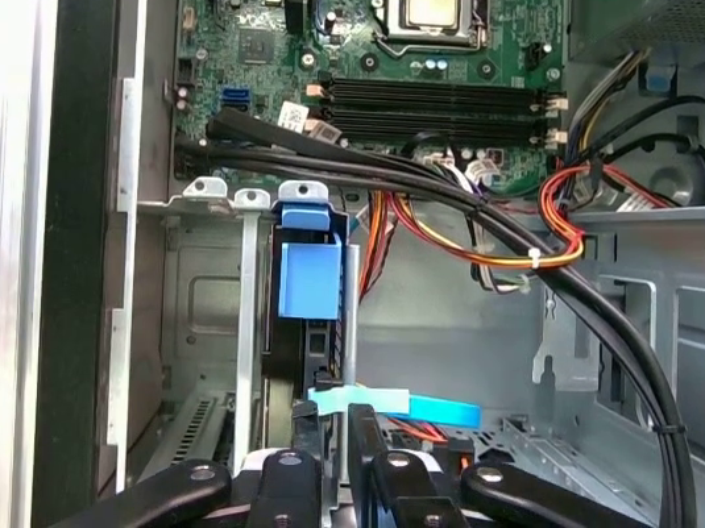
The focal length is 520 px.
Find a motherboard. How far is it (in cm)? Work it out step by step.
Location: (365, 21)
Edges: (179, 31), (562, 45)
Size in pixels = √((562 - 179)² + (45 - 31)²) = 383 px
Physical size ≈ 24.4 cm
Distance = focal length × physical size / size in pixels = 520 × 24.4 / 383 = 33.1 cm
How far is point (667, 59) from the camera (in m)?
0.332
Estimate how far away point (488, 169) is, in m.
0.312
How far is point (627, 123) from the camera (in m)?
0.313
